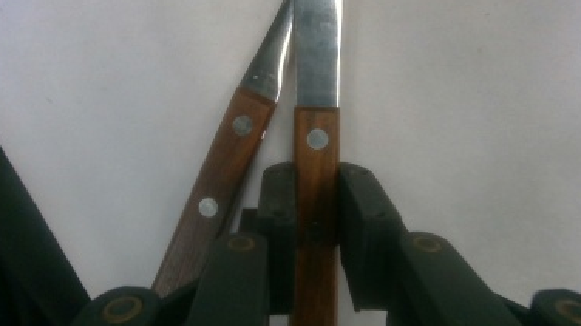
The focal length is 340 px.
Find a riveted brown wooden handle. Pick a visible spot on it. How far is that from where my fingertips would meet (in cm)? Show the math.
Where the fingertips would meet: pixel (312, 186), depth ≈ 11.2 cm
Riveted brown wooden handle: pixel (207, 215), depth ≈ 9.0 cm
Ahead = object depth - fingertip depth = 9.0 - 11.2 = -2.2 cm
Right of the fingertips ≈ -3.0 cm
Down from the fingertips ≈ 0.6 cm
Straight-line distance = √(ahead² + right² + down²) = √((-2.2)² + (-3.0)² + 0.6²) = 3.8 cm
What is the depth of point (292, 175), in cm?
8.4
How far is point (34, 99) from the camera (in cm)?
10.9
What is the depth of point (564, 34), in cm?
10.9
